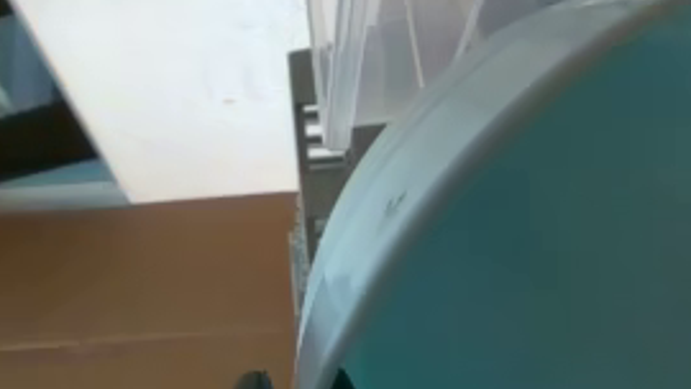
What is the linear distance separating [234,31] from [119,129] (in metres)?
0.277

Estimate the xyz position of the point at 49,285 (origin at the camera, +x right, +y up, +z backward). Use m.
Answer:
(-0.457, -0.140, -1.258)

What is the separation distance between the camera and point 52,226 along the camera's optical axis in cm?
128.0

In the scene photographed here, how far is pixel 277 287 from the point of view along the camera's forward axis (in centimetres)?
124.1

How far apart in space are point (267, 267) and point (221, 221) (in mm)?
102

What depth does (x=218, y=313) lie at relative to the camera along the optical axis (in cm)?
123.4

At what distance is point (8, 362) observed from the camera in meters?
1.231

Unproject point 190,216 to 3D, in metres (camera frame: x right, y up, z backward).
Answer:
(-0.241, -0.033, -1.276)

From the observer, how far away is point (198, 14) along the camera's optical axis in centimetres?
80.0

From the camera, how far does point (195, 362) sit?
1.216m

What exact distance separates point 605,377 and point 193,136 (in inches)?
37.94

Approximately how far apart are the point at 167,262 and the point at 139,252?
1.89 inches

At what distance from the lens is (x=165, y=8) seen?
784 millimetres

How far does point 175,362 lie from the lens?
121.7 centimetres

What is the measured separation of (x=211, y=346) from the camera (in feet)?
4.005

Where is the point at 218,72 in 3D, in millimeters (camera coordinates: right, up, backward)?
(-143, 137, -919)
